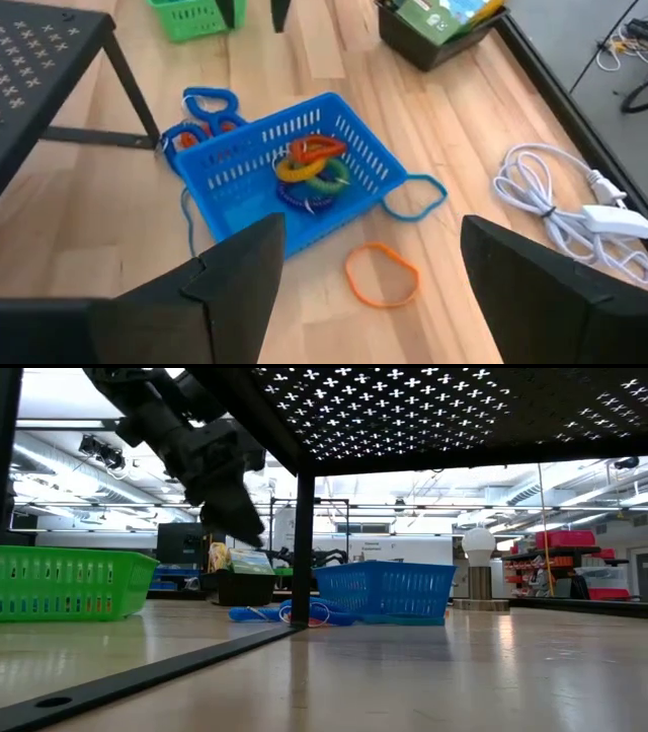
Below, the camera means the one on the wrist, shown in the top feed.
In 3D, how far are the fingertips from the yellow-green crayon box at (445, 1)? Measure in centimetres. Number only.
39.3
